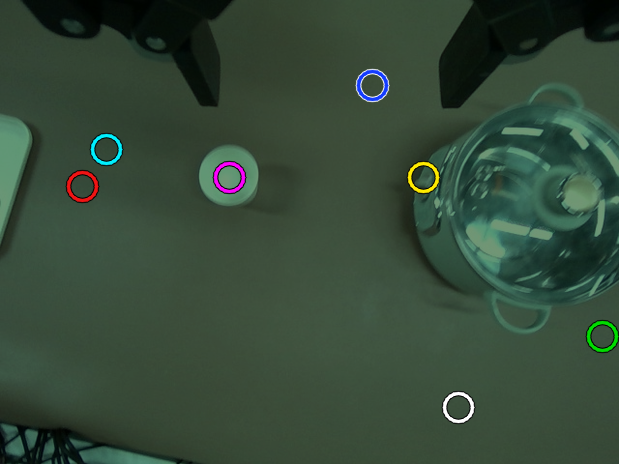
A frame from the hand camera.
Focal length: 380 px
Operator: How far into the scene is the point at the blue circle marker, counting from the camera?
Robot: 58.6 centimeters
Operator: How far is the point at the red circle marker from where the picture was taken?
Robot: 56.7 centimeters
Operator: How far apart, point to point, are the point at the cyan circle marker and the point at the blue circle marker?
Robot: 42.3 centimeters
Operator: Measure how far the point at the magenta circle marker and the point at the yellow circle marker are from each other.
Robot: 25.4 centimeters
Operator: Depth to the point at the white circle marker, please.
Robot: 54.6 centimeters
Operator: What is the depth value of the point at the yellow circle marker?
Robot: 49.4 centimeters
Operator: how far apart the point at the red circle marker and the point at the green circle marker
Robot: 81.6 centimeters
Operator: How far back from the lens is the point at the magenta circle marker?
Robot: 48.8 centimeters
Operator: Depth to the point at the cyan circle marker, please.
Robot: 57.2 centimeters
